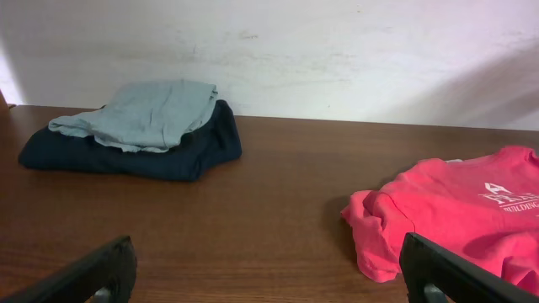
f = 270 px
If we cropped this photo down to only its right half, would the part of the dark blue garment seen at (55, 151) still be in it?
no
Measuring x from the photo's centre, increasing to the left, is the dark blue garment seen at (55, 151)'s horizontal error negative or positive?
positive
